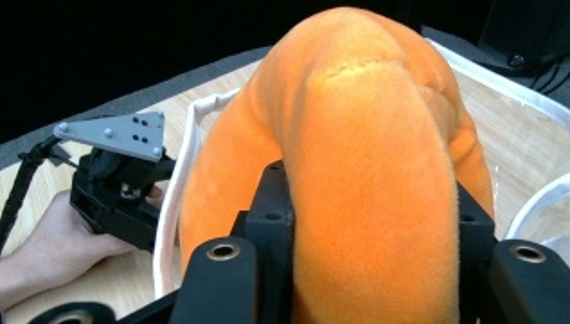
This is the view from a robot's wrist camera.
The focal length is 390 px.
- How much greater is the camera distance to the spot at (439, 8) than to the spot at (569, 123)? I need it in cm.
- Approx. 124.1 cm
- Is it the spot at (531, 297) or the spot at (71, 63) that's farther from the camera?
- The spot at (71, 63)
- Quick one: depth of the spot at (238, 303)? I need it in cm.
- Approx. 6.0 cm
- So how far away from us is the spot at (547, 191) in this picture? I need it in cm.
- Approx. 15.7 cm
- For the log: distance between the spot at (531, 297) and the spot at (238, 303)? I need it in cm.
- Approx. 4.5 cm
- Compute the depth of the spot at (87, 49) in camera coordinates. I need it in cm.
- Approx. 120.2 cm
